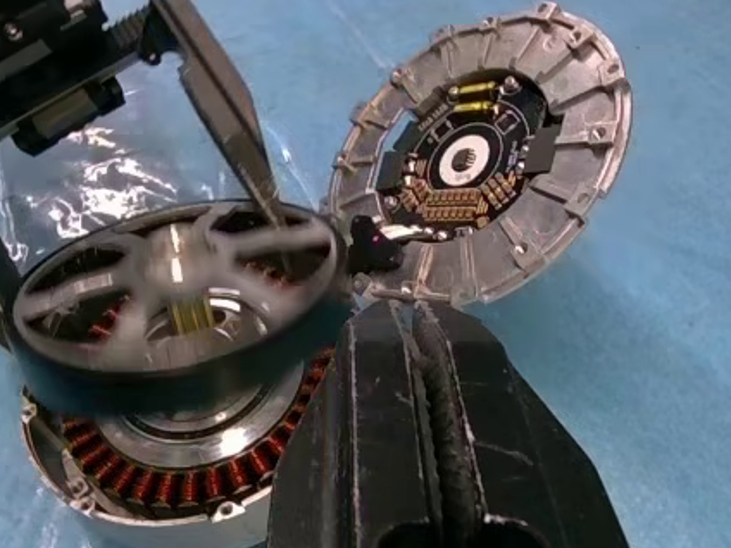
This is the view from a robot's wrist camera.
- How far into the scene is the spot at (200, 381), counting from the camera? (Unit: cm)
- 13.5 centimeters
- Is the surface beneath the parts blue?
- Yes, the surface beneath the parts is blue.
- Relative to the camera, is the shallow round silver motor housing at (174, 491) nearer than the spot at (633, 385)?
- Yes
- Can you estimate how far the spot at (2, 311) is from the shallow round silver motor housing at (174, 491)? (Unit: cm)
- 6.3 centimeters
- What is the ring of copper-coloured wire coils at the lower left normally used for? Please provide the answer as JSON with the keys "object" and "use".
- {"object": "ring of copper-coloured wire coils", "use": "producing a magnetic field that turns a motor's rotor"}
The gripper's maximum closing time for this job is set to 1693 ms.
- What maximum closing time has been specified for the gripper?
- 1693 ms
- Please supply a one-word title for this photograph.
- Disassembly
- When you look at this picture and think about how far things are from the camera, which would you say is nearer, the spot at (278, 76) or the spot at (2, 311)?
- The spot at (2, 311)
